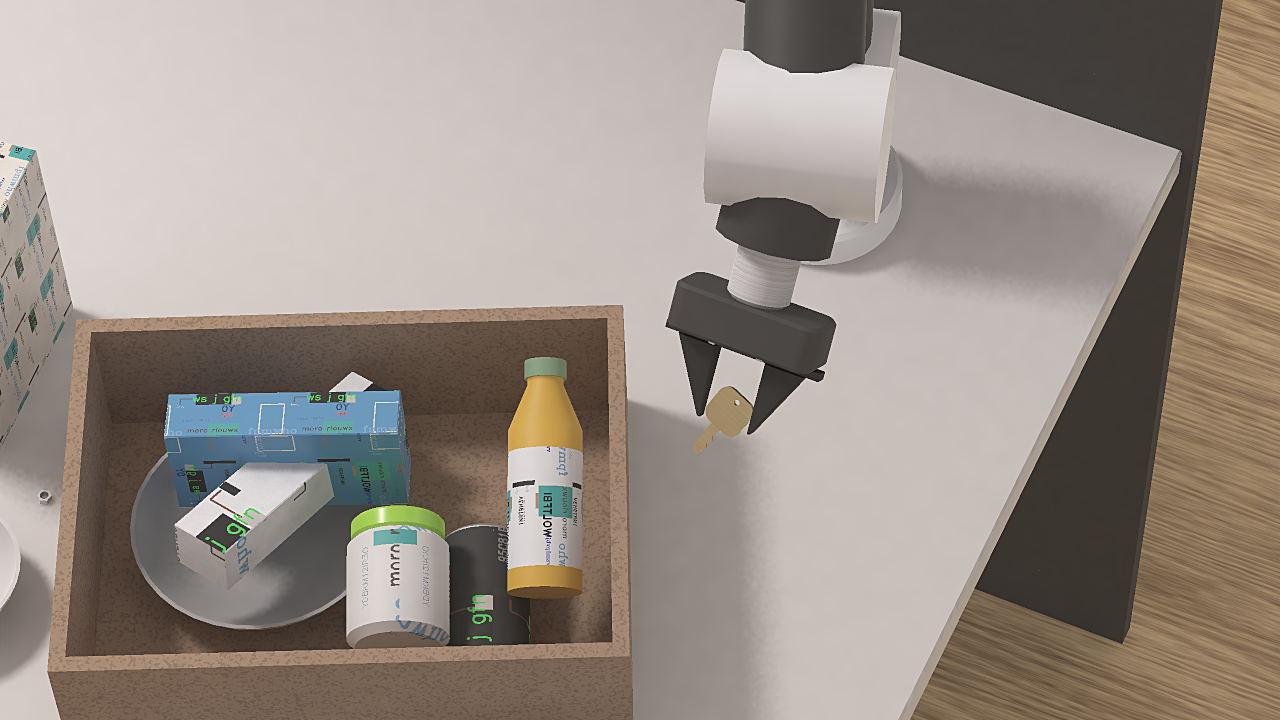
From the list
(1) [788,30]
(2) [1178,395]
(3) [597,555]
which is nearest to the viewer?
(1) [788,30]

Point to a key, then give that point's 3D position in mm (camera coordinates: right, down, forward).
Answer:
(725, 416), at (55, 36, 2529)

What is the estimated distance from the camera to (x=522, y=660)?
269.5 centimetres

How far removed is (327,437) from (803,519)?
36.4 cm

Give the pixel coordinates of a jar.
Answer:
[397,579]

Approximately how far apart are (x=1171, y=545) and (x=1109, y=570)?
0.17m

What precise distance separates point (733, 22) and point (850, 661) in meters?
0.61

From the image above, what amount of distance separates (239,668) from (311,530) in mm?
218

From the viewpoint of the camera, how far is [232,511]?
2784mm

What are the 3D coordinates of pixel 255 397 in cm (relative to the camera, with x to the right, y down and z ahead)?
(-27.6, 2.7, 281.8)

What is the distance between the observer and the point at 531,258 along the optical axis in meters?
3.05

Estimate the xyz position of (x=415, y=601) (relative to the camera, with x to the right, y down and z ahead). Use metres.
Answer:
(-0.156, 0.168, 2.737)

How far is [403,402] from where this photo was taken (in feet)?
9.66

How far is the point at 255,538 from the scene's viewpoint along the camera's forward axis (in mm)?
2782

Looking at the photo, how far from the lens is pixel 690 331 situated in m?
2.50

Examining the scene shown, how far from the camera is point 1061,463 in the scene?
3500mm

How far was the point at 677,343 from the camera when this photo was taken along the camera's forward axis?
3.00 meters

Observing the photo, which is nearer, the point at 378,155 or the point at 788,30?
the point at 788,30

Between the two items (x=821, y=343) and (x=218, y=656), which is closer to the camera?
(x=821, y=343)
